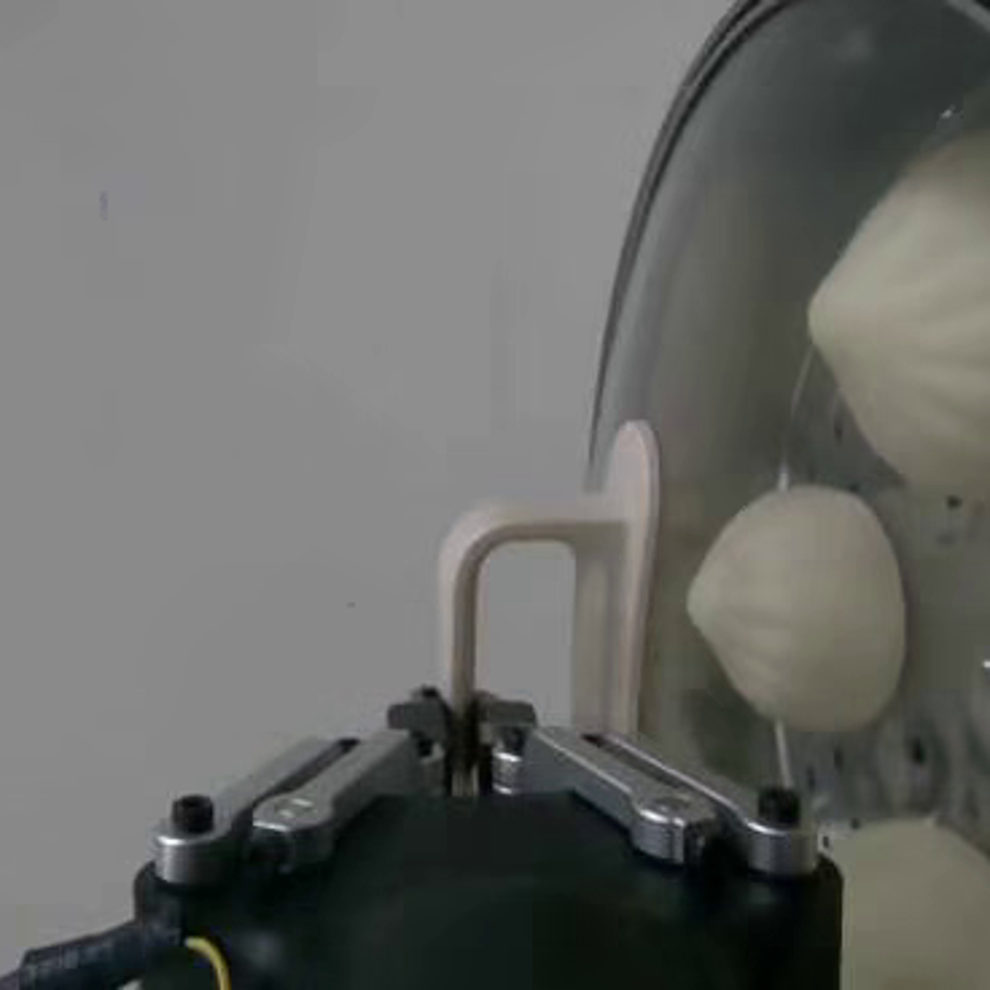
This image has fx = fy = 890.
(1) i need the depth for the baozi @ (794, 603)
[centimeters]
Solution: 25.5 cm.
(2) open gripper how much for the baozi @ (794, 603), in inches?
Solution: 2.3 in.
